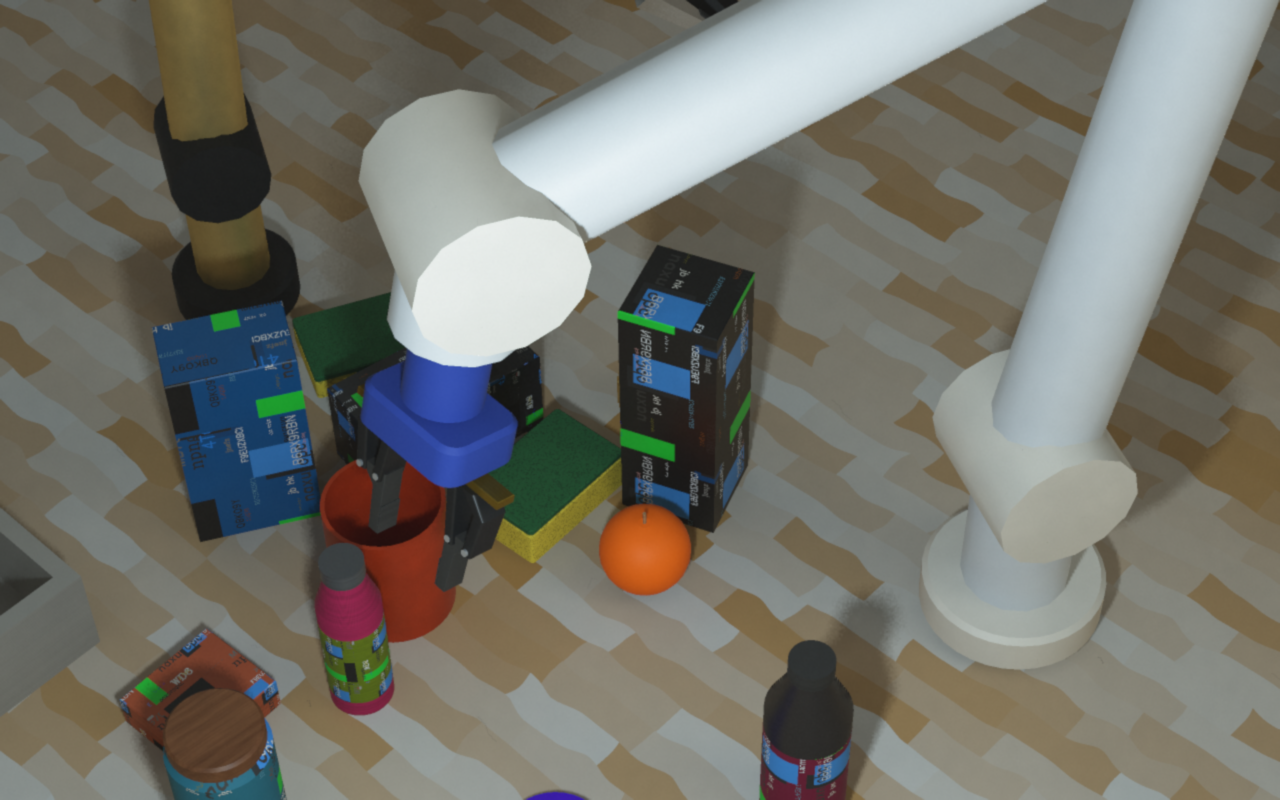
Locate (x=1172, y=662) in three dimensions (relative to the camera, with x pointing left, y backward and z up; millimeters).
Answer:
(-373, -1678, -184)

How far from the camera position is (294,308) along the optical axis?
1.920 metres

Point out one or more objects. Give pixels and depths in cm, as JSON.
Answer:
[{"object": "box", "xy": [685, 385], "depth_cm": 165.4}]

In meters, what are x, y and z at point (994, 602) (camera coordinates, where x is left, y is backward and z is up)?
(-0.246, -1.666, -0.141)

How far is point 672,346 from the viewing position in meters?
1.630

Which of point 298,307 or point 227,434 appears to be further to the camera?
point 298,307

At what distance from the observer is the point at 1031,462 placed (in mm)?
1541

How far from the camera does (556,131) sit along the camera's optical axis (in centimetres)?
126.2

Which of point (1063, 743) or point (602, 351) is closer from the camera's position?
point (1063, 743)

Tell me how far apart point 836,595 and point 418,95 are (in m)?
0.645

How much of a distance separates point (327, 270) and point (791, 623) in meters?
0.510

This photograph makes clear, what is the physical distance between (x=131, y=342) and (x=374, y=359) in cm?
20.4

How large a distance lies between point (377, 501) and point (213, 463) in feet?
0.965

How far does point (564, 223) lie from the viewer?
1255 millimetres

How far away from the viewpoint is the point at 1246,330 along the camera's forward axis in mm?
1893

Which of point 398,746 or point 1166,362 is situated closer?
point 398,746

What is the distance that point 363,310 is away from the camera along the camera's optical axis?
188.3 centimetres

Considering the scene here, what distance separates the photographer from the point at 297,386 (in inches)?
65.73
